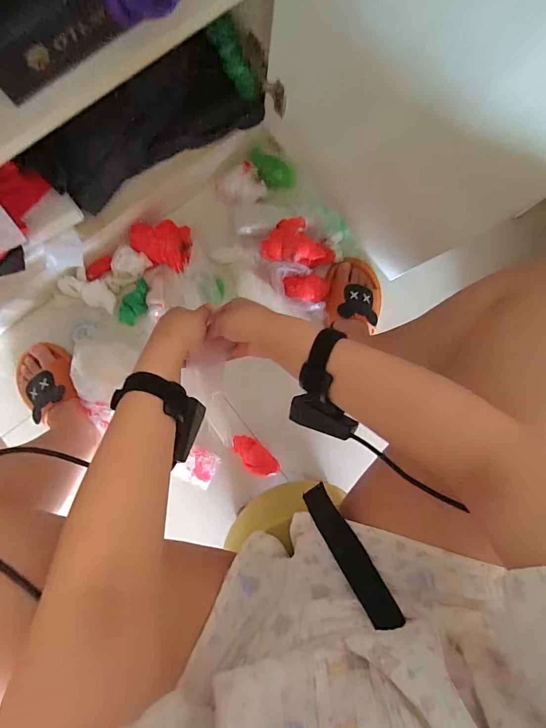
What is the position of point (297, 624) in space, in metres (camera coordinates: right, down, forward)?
(0.022, 0.233, 0.341)

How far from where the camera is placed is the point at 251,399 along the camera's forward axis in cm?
75.3

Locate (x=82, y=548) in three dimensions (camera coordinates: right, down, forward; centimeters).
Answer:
(-13.0, 12.6, 26.1)

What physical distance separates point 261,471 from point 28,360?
0.48 m

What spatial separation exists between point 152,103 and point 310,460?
670 millimetres

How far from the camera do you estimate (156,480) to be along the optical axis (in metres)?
0.32

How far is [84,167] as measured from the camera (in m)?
0.57

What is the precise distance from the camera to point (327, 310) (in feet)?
2.42

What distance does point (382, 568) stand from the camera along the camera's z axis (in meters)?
0.38

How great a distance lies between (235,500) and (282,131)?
0.72m

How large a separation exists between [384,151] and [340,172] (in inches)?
3.42

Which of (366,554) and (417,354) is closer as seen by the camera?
(366,554)

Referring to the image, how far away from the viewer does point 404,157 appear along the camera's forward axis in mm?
640

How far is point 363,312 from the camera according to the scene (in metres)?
0.72

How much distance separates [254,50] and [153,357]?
1.666ft

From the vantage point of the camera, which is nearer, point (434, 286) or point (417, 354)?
point (417, 354)

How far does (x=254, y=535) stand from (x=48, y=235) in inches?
20.77

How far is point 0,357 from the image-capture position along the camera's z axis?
74.7 cm

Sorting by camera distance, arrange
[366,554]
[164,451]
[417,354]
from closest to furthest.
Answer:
[164,451], [366,554], [417,354]

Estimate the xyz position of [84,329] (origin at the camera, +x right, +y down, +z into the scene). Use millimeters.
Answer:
(-354, -65, 717)

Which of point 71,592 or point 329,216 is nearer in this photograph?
point 71,592

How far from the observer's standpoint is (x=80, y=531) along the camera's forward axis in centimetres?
26.5

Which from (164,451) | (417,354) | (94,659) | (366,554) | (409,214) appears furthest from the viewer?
(409,214)
